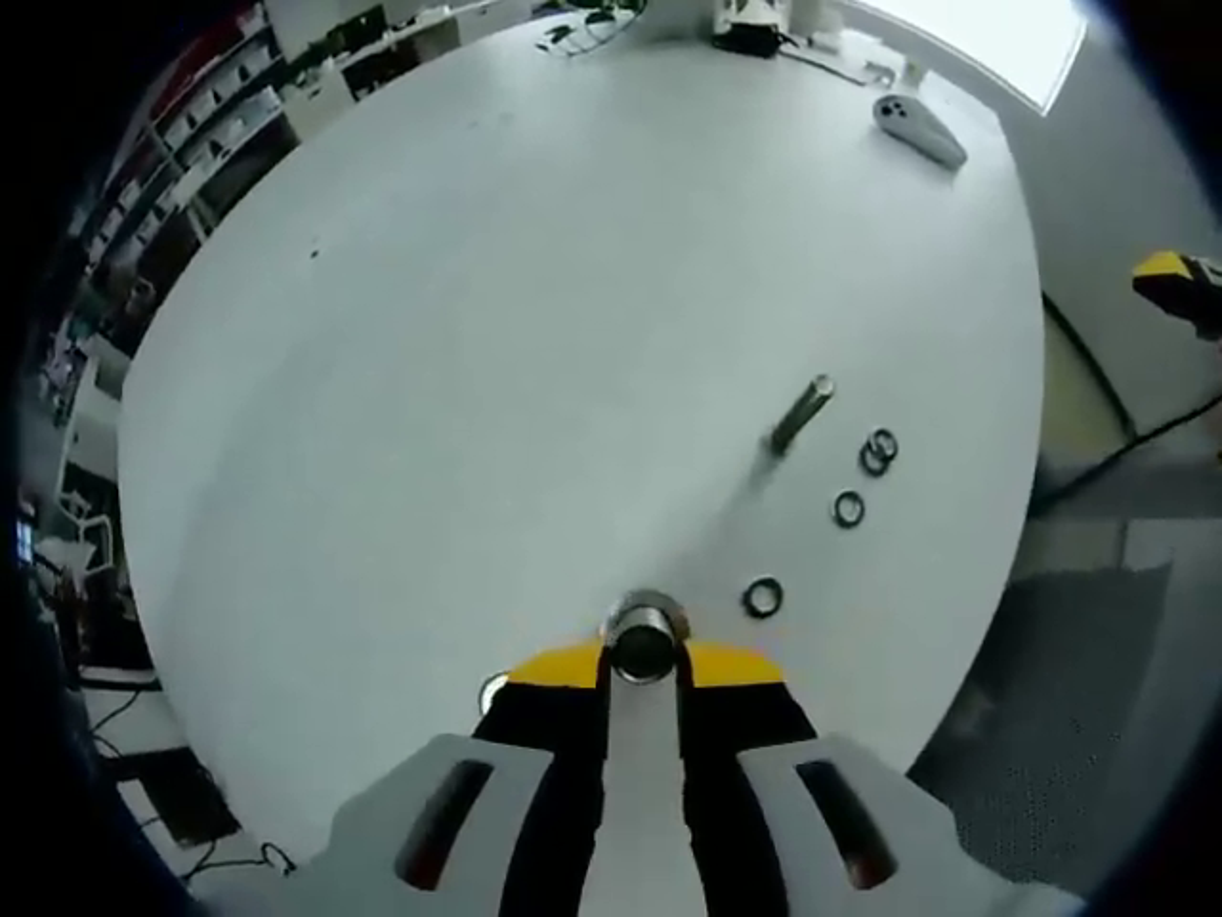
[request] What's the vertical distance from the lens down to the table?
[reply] 0.181m
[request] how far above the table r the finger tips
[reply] 0.048m
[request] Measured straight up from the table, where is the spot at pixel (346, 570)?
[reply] 0.000m
